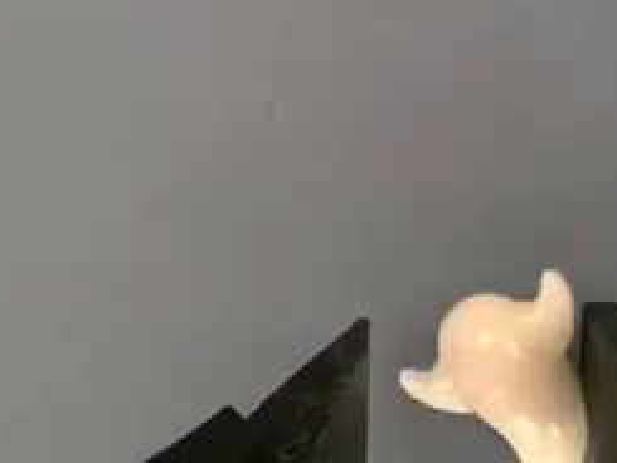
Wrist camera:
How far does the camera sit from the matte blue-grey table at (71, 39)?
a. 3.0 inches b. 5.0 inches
b
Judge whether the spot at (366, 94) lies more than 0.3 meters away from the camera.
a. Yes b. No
b
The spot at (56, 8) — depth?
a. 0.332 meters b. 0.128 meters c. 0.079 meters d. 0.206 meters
b
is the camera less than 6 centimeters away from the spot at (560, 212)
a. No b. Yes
a
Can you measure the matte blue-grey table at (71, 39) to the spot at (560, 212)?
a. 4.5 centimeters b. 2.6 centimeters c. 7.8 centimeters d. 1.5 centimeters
c
